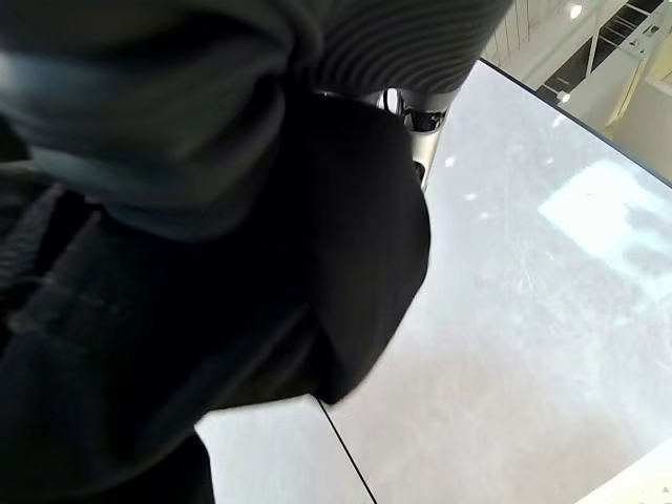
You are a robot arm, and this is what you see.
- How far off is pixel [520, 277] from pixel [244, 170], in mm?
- Somewhere around 531 mm.
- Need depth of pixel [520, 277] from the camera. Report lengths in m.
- Roughly 0.492 m.
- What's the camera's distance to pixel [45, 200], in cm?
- Maybe 7.8 cm.
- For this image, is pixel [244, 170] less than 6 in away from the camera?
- yes
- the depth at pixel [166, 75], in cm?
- Maybe 4.3 cm.
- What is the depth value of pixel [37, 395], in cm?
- 6.6 cm or so.
